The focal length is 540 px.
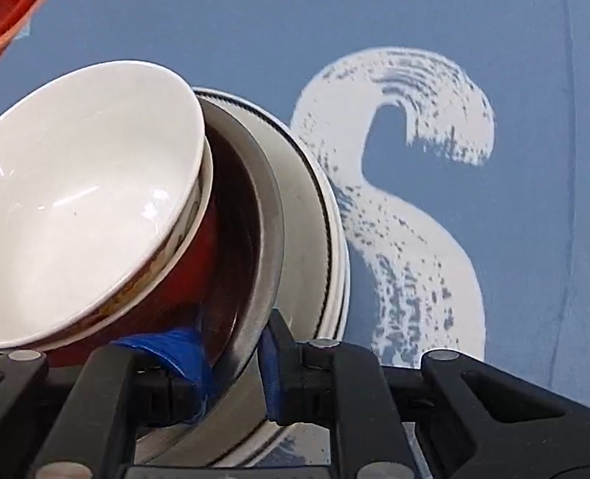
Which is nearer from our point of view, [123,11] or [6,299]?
[6,299]

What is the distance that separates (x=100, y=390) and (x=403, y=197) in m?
0.187

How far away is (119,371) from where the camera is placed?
8.6 cm

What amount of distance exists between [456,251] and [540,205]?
4.4cm

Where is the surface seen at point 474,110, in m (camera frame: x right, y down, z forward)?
(0.089, -0.061, 0.256)

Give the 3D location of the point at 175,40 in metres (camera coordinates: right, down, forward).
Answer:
(-0.077, -0.130, 0.338)

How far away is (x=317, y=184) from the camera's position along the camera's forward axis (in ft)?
0.670

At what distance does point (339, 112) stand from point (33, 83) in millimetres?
234

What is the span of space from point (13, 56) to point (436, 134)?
34.0 cm

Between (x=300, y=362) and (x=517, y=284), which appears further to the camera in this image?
(x=517, y=284)

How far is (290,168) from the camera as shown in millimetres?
208

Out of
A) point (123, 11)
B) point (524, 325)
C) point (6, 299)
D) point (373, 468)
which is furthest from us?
point (123, 11)

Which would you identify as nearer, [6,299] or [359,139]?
[6,299]

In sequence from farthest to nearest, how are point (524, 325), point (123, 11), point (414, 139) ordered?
point (123, 11)
point (414, 139)
point (524, 325)

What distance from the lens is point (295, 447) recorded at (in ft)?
0.661

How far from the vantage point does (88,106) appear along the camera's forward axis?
17.4 centimetres

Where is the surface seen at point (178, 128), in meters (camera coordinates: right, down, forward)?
(-0.033, -0.031, 0.152)

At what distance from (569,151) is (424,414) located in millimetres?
191

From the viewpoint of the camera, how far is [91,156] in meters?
0.179

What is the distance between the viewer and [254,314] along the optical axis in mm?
130

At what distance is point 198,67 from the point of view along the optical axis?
0.319m

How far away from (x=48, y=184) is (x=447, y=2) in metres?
0.244

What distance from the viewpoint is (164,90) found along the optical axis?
15.7 cm
